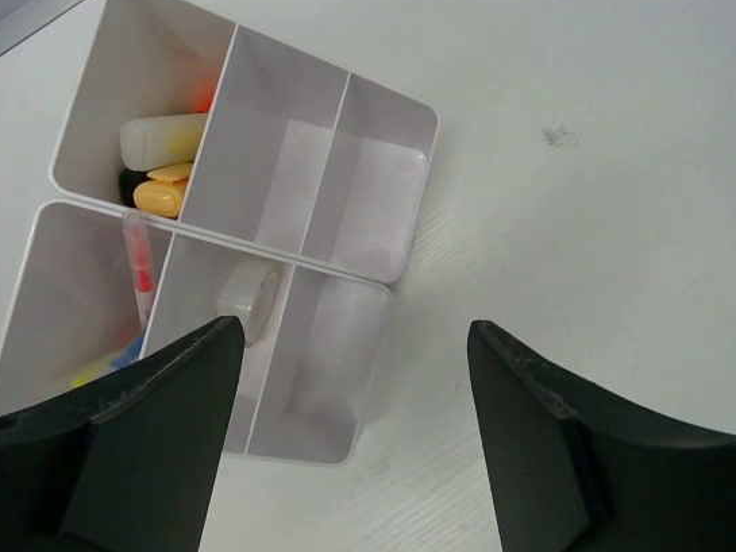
farther object (the surface at [546, 64] | the surface at [239, 192]): surface at [546, 64]
Euclidean the surface at [201, 115]–the surface at [157, 455] (centimeters): 20.9
closest between the surface at [326, 286] and the surface at [157, 455]: surface at [157, 455]
range the surface at [239, 192] to the surface at [546, 64] (centimeters): 21.0
range to the surface at [511, 437] (centimeters): 10.6
depth reading for the surface at [19, 390] (centimeters): 22.0
